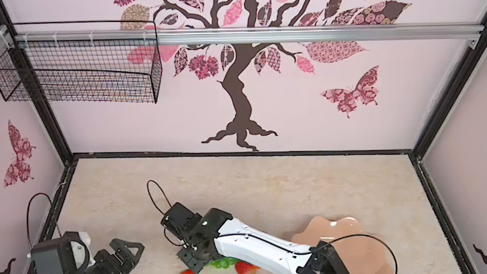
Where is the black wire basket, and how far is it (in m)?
(61, 54), 0.943 m
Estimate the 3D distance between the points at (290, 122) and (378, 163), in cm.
32.1
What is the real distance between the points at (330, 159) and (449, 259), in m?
0.448
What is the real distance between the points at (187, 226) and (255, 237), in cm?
16.6
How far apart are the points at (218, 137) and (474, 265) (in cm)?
83.7
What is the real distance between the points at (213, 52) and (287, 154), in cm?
42.9
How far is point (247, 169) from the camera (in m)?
1.210
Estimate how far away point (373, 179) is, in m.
1.170
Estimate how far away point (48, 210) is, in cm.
115.4
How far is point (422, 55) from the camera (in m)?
1.032
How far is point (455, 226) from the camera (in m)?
1.108
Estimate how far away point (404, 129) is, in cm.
124.0
